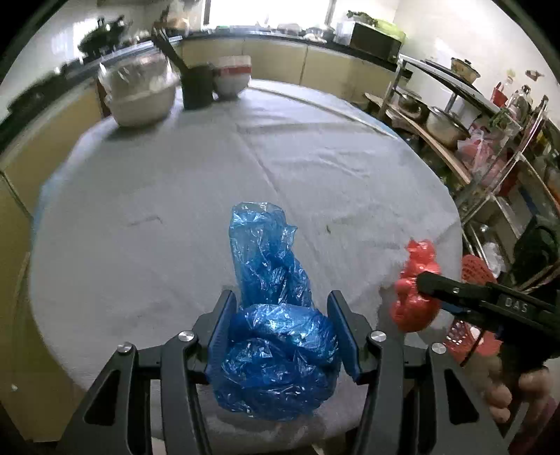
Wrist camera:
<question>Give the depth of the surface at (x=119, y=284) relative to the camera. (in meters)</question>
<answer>0.177</answer>
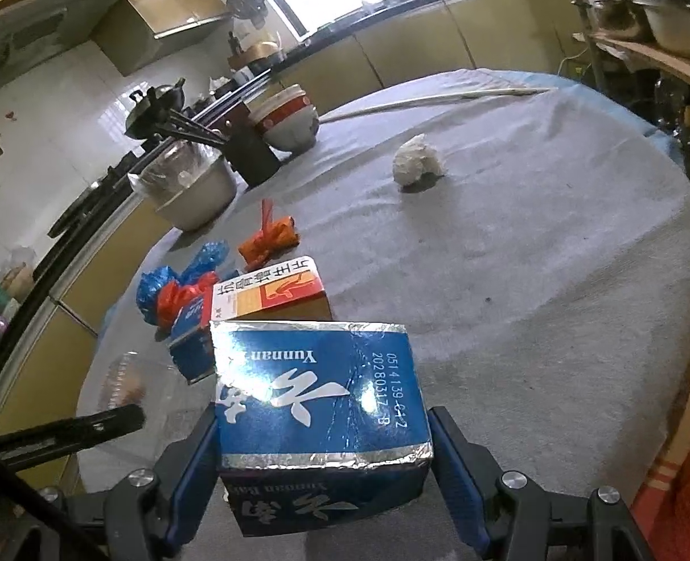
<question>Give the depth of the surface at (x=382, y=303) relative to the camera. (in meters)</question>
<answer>0.243</answer>
